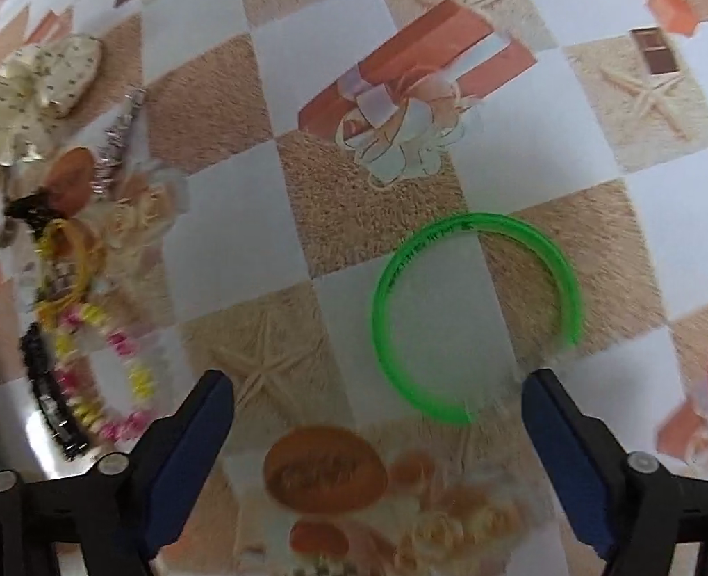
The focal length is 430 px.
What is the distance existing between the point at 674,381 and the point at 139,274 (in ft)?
0.802

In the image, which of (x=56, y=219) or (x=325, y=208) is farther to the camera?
(x=56, y=219)

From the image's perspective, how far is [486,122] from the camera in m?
0.157

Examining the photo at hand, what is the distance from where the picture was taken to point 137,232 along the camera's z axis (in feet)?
0.625

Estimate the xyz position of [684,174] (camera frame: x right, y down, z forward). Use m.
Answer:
(0.140, -0.046, 0.137)

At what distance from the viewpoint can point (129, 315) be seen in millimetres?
190

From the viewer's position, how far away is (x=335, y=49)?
17.2 centimetres

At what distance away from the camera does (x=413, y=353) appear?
16.1 centimetres

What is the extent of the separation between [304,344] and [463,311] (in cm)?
6.4

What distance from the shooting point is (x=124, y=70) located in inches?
7.83

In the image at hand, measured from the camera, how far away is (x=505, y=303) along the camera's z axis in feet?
0.507

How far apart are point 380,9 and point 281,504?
0.751 feet

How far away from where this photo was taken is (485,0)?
0.518 ft

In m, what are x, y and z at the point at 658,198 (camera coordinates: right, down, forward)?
(0.125, -0.035, 0.141)

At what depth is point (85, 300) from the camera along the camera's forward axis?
197 mm

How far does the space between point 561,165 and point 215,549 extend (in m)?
0.237

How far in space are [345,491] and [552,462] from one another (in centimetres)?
9.8

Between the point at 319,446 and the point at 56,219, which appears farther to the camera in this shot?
the point at 56,219

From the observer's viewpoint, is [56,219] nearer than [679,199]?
No

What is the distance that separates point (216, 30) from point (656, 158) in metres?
0.220

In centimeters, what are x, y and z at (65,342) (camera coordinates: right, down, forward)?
(-16.0, 3.2, 19.7)
